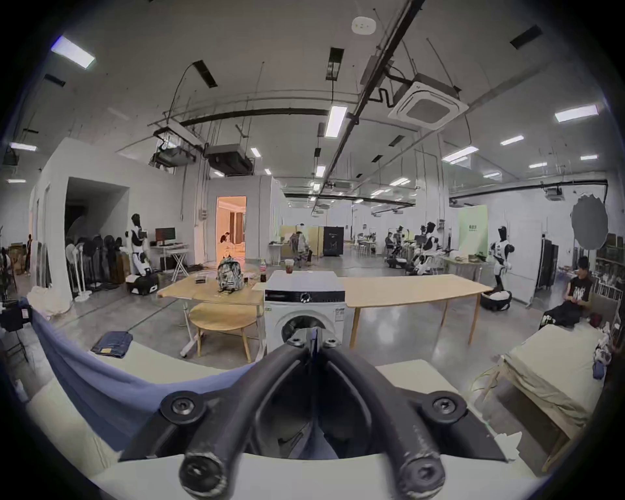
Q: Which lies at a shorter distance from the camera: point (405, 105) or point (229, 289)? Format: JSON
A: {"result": "point (229, 289)"}
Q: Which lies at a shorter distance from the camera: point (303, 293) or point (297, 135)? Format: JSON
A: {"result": "point (303, 293)"}
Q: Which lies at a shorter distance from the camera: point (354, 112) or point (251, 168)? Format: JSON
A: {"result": "point (354, 112)"}
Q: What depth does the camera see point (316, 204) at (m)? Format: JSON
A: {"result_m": 7.94}
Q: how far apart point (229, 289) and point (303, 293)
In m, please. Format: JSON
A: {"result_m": 0.65}
